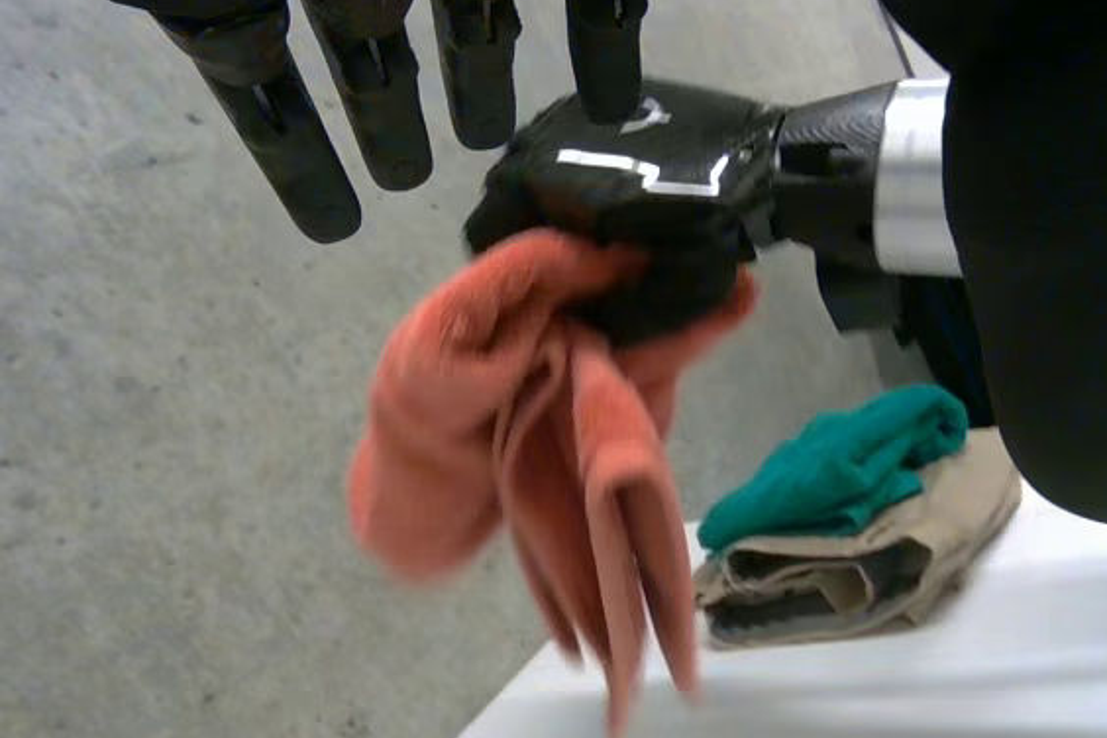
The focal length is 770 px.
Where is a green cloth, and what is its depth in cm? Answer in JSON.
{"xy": [852, 466], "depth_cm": 55.3}
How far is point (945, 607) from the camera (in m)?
0.524
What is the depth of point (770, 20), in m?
1.718
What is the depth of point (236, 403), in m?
0.637
